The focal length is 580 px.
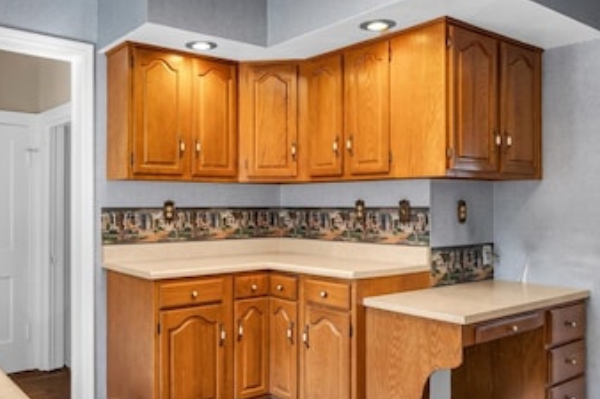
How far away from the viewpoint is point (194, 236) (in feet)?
12.4

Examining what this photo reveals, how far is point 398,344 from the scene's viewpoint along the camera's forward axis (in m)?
2.81

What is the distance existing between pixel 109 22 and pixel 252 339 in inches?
78.9

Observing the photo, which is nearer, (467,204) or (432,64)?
(432,64)

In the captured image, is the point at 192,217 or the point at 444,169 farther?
the point at 192,217

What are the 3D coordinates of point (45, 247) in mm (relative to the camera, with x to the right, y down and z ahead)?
(-1866, 351, 4081)

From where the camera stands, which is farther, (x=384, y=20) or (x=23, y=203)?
(x=23, y=203)

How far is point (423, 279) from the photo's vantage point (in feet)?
10.7

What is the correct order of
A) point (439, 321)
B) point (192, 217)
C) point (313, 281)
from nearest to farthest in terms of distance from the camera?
point (439, 321), point (313, 281), point (192, 217)

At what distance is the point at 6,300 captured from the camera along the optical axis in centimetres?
400

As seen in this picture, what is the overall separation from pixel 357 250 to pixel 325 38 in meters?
1.33

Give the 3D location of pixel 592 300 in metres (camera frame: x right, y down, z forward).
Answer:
(1.58, 0.56, 3.33)

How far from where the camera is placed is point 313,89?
3.66 meters

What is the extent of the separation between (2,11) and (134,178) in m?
1.12

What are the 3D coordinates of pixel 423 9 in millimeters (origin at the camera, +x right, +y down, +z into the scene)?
(568, -887, 2788)

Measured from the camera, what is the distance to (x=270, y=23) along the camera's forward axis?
3357mm

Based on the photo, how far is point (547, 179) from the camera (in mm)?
3528

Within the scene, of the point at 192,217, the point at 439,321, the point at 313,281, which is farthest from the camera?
the point at 192,217

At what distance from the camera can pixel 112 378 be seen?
3.31 metres

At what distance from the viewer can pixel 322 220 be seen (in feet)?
13.1

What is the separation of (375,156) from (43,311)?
8.78 ft

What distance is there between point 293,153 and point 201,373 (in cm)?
145

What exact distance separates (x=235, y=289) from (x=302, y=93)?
51.9 inches
